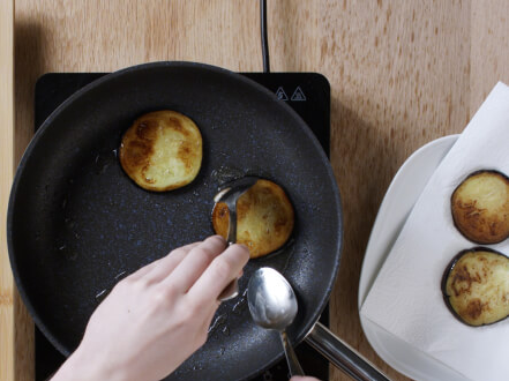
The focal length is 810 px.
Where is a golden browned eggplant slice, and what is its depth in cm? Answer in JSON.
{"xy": [162, 150], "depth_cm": 71.1}
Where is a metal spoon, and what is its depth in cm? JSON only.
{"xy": [278, 318], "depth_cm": 67.6}
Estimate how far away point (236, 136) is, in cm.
71.9
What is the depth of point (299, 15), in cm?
75.8
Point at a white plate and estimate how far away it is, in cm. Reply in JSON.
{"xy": [376, 259], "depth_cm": 72.3}
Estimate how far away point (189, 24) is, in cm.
75.3
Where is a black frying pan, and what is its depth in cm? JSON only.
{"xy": [143, 224], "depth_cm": 71.7}
